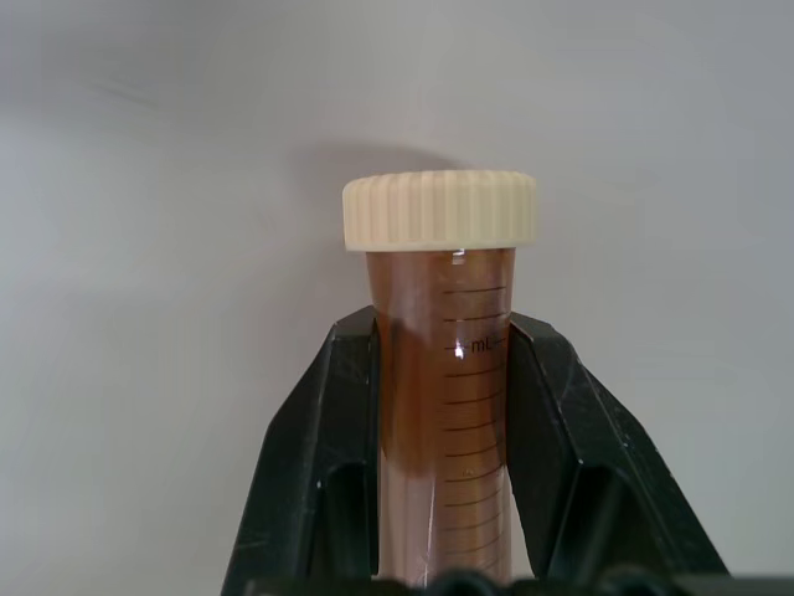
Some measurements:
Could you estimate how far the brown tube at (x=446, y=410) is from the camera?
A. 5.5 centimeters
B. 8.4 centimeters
B
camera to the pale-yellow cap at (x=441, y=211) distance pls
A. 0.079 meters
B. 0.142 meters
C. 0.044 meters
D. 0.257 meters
A
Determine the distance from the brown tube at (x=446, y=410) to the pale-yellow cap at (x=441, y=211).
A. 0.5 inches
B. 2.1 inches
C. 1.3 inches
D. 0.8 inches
C
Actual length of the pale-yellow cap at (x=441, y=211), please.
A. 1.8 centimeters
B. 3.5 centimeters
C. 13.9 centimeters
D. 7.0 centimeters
B
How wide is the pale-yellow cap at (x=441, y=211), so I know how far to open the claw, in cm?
1.3 centimeters
